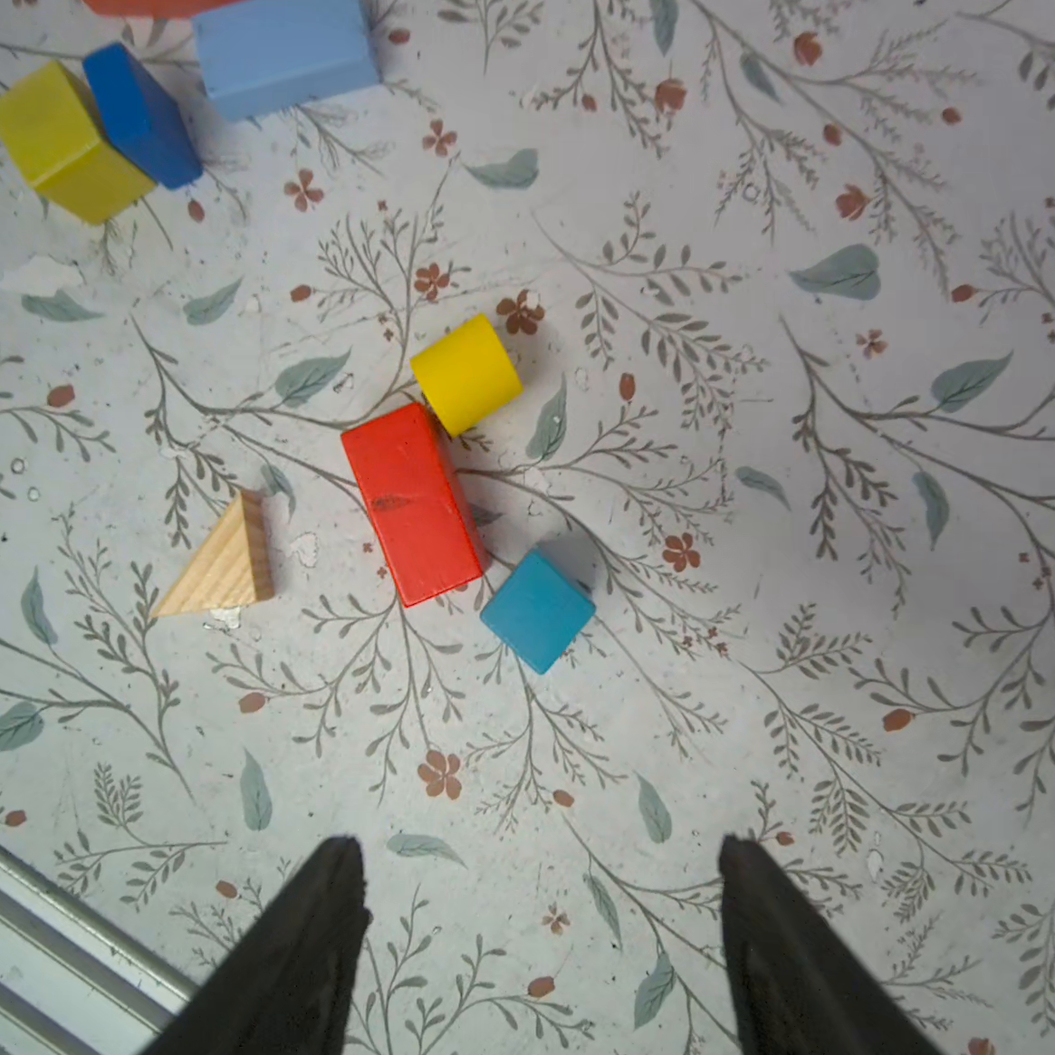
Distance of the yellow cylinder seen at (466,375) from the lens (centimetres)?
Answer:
approx. 20.5 cm
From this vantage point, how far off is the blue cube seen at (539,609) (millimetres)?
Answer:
approx. 205 mm
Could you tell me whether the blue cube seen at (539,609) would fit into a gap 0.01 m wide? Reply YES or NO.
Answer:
NO
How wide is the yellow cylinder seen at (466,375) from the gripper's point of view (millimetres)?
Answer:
approx. 31 mm
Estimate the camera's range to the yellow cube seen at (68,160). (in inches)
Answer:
approx. 8.0 in
